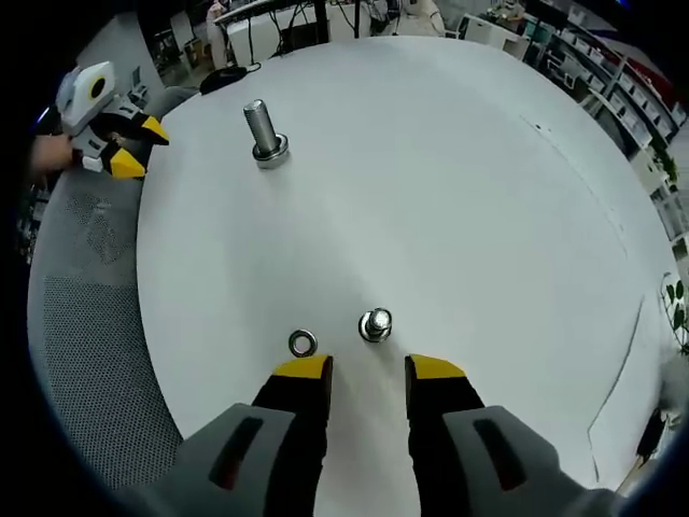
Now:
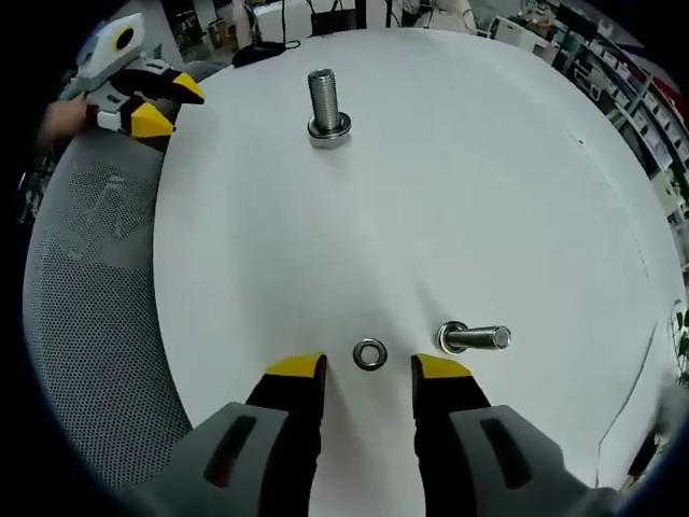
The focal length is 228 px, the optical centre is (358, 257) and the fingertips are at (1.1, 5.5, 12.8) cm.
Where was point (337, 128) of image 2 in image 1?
[276, 149]
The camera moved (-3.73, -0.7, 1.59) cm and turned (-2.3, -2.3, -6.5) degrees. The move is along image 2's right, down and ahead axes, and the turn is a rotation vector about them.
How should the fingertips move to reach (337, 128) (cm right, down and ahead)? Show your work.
Same point in image 1: (276, 149)
Lens distortion: too large to triangulate
Estimated depth ≈ 16.3 cm
Right of the camera ≈ -1.7 cm
Down from the camera ≈ -10.4 cm
From the fingertips = (right, down, depth) - fingertips = (-1.7, -10.4, 16.3) - (1.1, 5.5, 12.8) = (-2.8, -15.9, 3.5) cm
Would closing now pinch that exact spot? no
